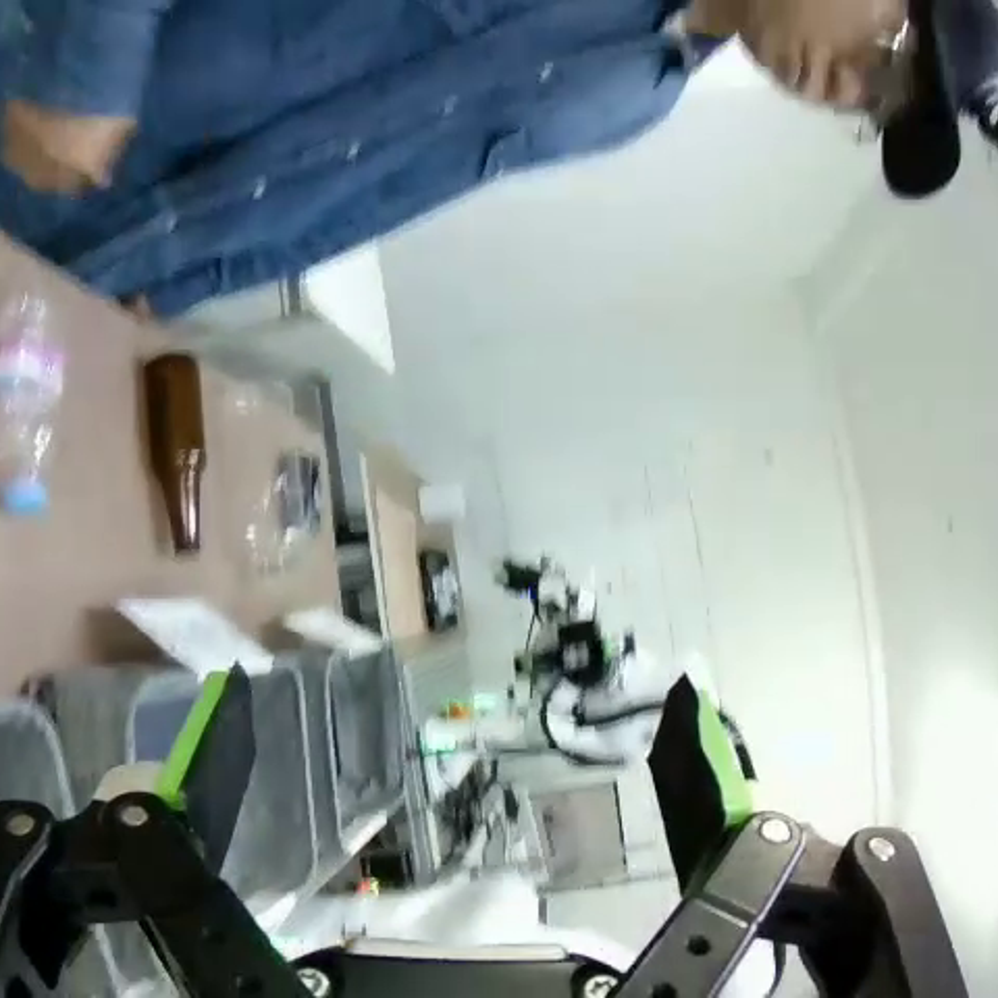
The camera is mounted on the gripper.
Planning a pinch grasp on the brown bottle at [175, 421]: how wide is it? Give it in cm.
About 5.3 centimeters.

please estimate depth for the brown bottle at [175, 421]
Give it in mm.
696 millimeters or so.

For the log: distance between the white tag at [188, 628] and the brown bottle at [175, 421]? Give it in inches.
Just about 8.2 inches.

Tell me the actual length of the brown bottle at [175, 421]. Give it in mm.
About 193 millimeters.

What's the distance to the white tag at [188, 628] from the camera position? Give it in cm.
About 60.6 centimeters.

